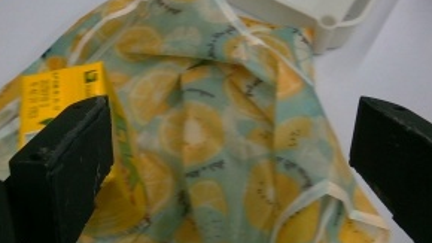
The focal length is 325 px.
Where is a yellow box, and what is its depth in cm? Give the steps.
Position in the image: (55, 98)
Edge pixels: (20, 113), (100, 62)
Size in pixels = √((100 - 20)² + (113 - 62)²) = 95 px
Actual size ≈ 4.4 cm
Depth = focal length × actual size / size in pixels = 325 × 4.4 / 95 = 15.1 cm
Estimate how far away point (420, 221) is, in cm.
7.4
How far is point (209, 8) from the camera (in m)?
0.262
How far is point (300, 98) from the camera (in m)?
0.211
